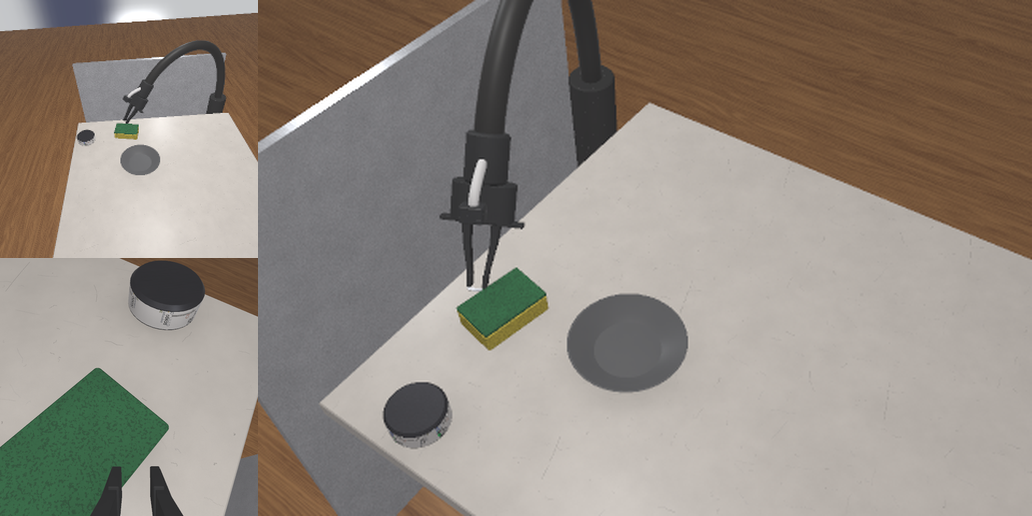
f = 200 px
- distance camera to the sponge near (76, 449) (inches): 5.1
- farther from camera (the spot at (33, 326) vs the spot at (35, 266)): spot at (35, 266)
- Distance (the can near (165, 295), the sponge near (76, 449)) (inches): 6.9
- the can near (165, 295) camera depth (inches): 8.3
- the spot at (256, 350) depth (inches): 9.2
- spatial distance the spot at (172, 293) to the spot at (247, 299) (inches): 64.3
